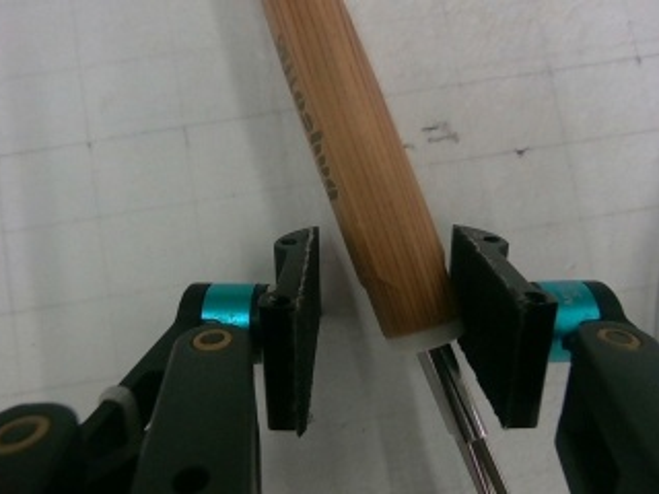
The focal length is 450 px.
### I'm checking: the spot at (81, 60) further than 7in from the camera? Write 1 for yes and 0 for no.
0

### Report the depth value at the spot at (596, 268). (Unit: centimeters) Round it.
11cm, roughly.

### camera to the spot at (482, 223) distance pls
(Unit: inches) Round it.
Estimated at 4in.

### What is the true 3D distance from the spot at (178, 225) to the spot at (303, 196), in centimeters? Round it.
About 3cm apart.

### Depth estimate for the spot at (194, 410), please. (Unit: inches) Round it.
Depth: 2in.

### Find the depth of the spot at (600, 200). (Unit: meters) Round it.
Its depth is about 0.11m.

